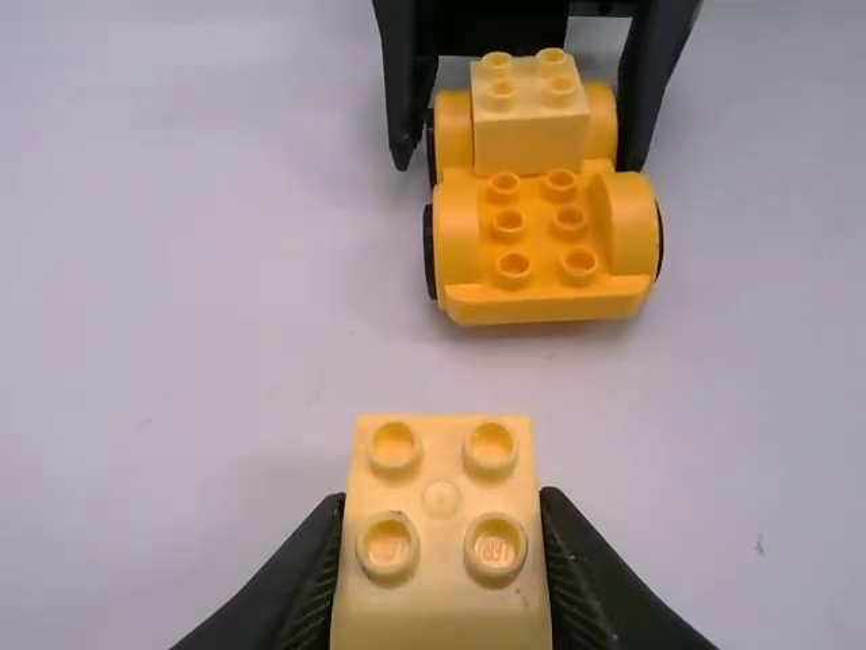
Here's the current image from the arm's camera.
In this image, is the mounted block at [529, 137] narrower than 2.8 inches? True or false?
True.
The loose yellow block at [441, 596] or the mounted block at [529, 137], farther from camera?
mounted block
